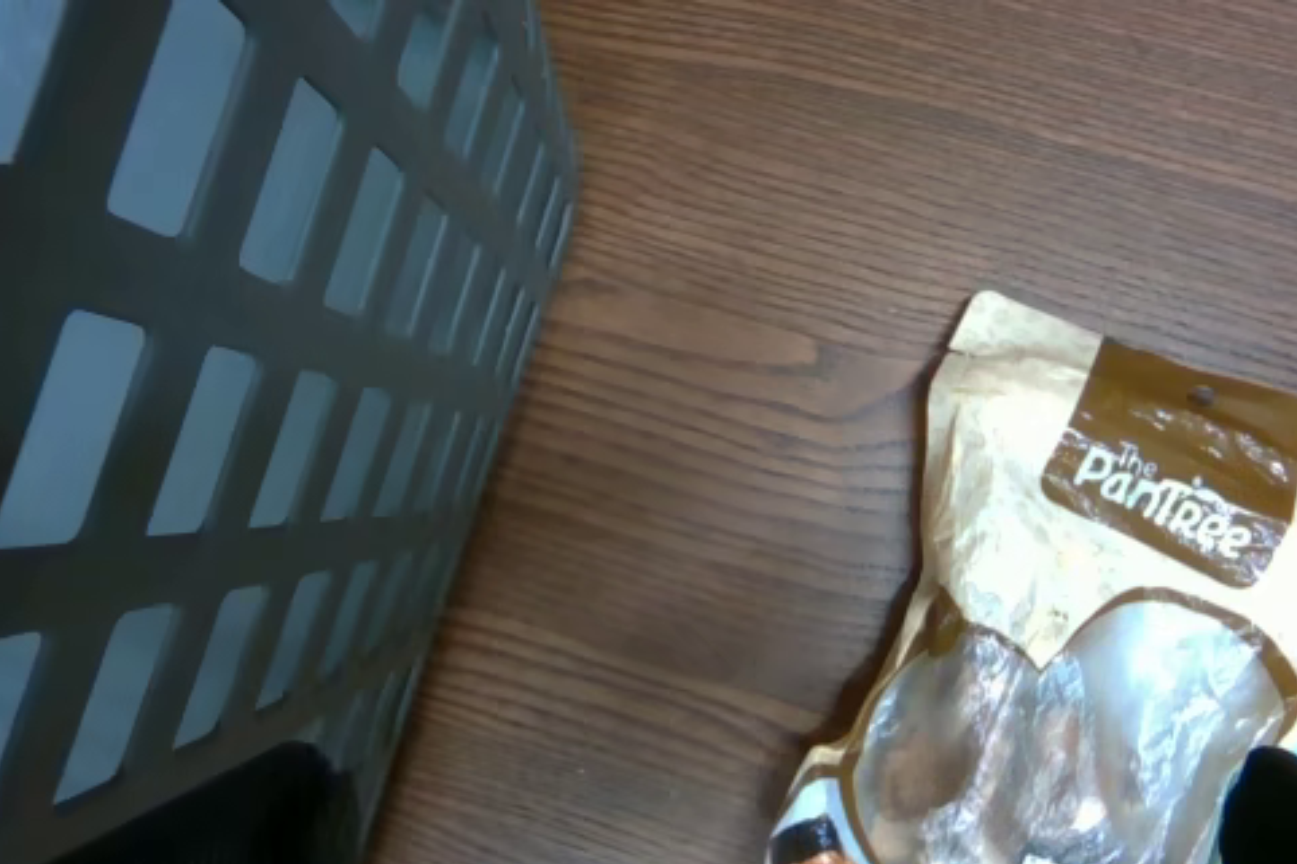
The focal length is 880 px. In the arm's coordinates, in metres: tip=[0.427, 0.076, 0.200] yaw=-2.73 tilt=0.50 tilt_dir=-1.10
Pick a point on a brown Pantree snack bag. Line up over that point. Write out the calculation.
Brown Pantree snack bag: pixel (1190, 528)
Going straight down, the gripper lands at: (774, 613)
Error right in the picture ≈ 0.125 m
Error up in the picture ≈ 0.031 m
Picture right, in the arm's axes = (cos(yaw), sin(yaw)) = (cos(-2.73), sin(-2.73)) = (-0.916, -0.400)
Picture up, in the arm's axes = (-sin(yaw), cos(yaw)) = (0.400, -0.916)
Move = error right * picture right + error up * picture up = 0.125 * (-0.916, -0.400) + 0.031 * (0.400, -0.916) = (-0.102, -0.078) m
Target = tip + move = (0.427, 0.076) + (-0.102, -0.078) = (0.325, -0.002) m
Length of the move = sqrt((-0.102)^2 + (-0.078)^2) = 0.128 m
Lined up before moving (within 0.02 m)? 0.128 >= 0.02, so no
